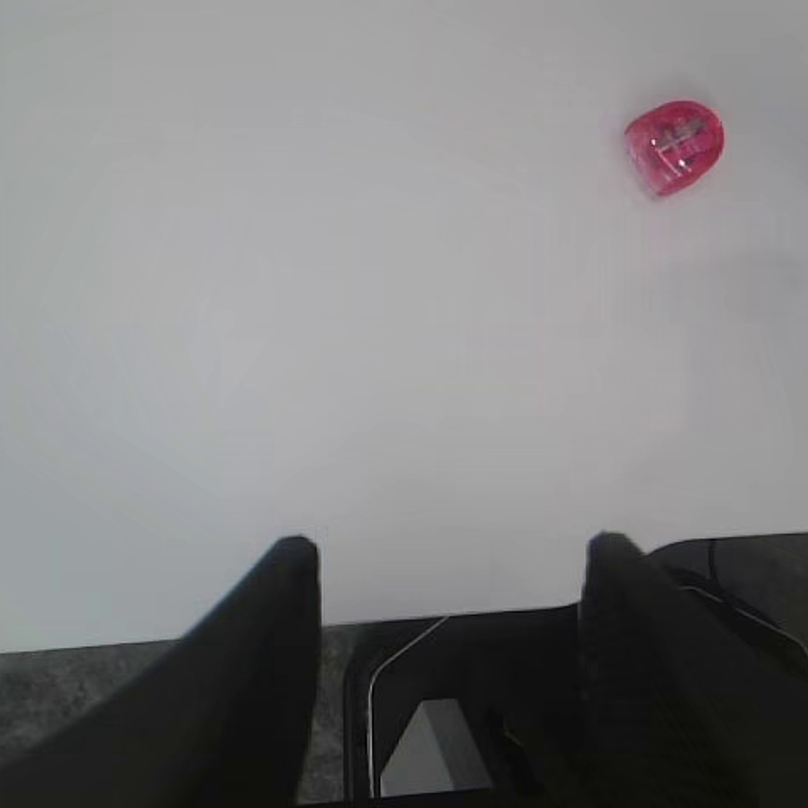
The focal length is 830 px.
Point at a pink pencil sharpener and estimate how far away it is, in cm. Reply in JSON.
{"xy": [677, 142], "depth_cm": 36.9}
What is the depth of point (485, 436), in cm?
35.5
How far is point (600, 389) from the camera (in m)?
0.36
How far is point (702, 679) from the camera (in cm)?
8.0
